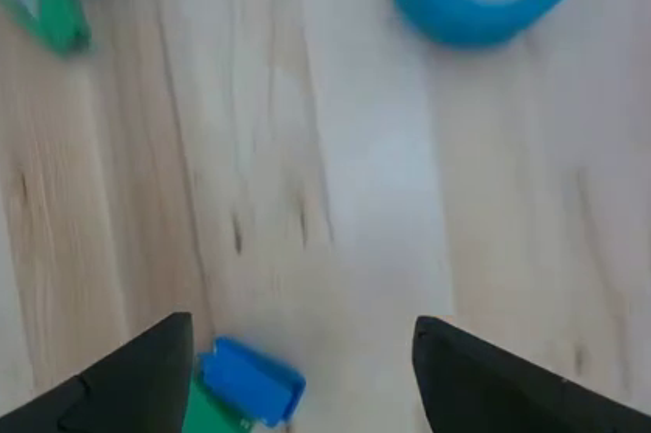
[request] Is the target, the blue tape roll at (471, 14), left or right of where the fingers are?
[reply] Right.
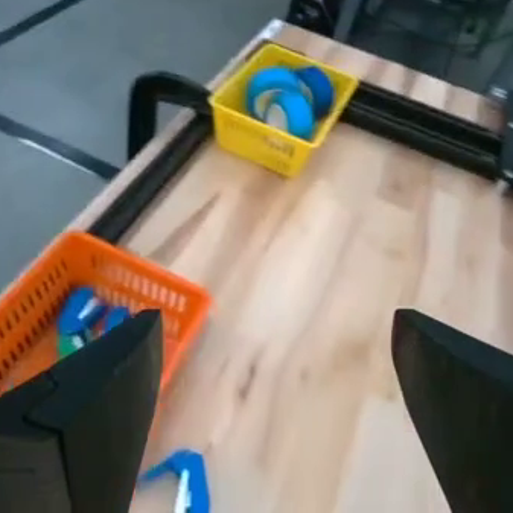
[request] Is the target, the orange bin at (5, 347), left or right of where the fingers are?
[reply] Left.
